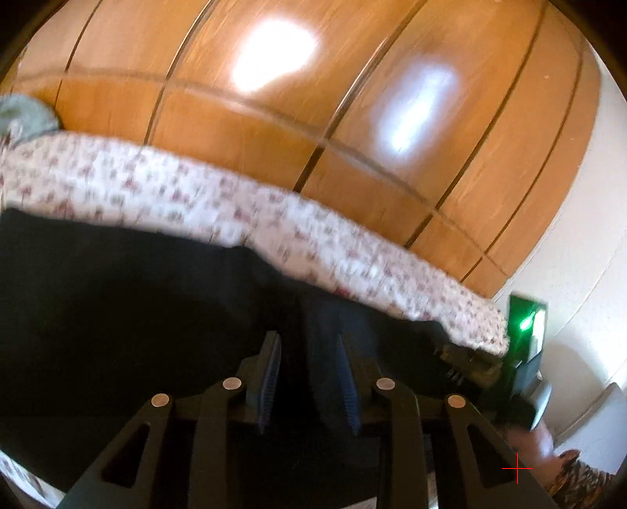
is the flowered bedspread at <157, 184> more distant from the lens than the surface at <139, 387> yes
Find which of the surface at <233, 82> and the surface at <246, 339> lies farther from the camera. the surface at <233, 82>
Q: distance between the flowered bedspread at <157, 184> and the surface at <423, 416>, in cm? 41.5 centimetres
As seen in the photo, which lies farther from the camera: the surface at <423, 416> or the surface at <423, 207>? the surface at <423, 207>
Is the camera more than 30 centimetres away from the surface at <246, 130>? yes
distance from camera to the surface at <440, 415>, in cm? 6.0 centimetres
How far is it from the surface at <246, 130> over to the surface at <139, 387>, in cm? 52.3 centimetres
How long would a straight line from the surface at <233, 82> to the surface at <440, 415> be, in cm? 59.5 centimetres
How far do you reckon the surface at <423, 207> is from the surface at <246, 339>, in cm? 66.3 centimetres
